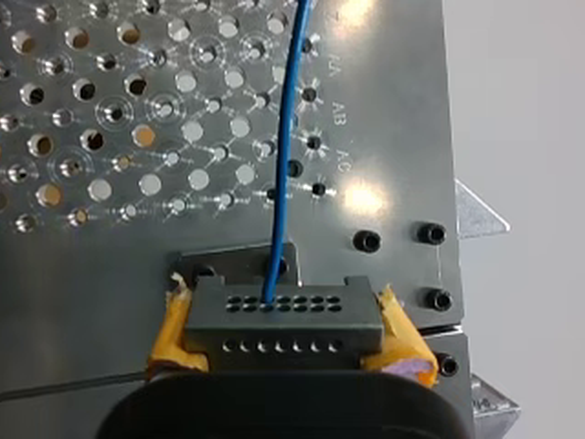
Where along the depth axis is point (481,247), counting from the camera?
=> approximately 0.282 m
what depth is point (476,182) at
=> approximately 0.274 m
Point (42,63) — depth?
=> approximately 0.216 m
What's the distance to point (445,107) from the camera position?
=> approximately 0.245 m
